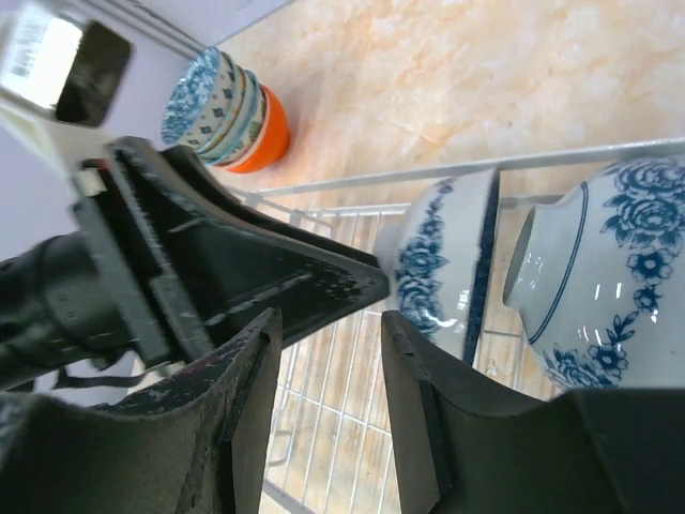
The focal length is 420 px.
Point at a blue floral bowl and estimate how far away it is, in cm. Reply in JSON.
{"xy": [595, 278], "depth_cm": 14.4}
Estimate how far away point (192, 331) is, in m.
0.162
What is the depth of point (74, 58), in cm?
15.6
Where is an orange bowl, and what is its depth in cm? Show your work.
Position in the image: (272, 145)
Opposite edges: (248, 172), (281, 105)
Size in pixels = √((281 − 248)² + (172 − 105)²) = 75 px
Physical size ≈ 8.9 cm
Distance = focal length × physical size ÷ size in pixels = 420 × 8.9 ÷ 75 = 49.8 cm
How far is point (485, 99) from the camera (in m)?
0.353
